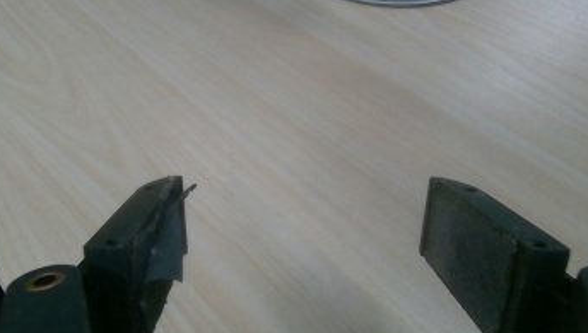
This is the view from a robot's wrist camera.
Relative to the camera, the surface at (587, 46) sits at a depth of 215 mm.
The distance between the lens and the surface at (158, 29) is 216 mm.
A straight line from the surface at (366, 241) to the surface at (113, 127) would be 129 mm long.
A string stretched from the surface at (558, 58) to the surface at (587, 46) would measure 21 mm.
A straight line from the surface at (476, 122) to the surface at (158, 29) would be 180 mm long.
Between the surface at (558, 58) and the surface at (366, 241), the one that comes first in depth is the surface at (366, 241).
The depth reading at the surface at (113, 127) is 175 mm.
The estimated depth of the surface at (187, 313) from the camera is 131 mm.
